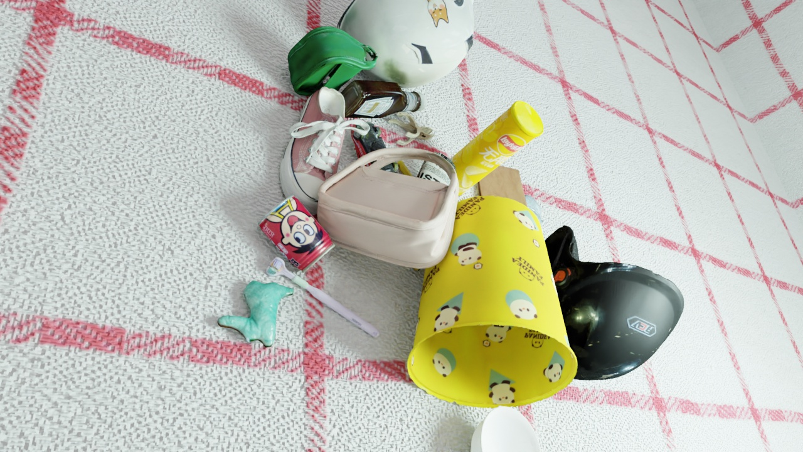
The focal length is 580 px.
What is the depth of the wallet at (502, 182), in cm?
116.9
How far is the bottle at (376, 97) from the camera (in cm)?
105.0
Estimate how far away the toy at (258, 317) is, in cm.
73.8
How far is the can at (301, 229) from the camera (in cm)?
80.5
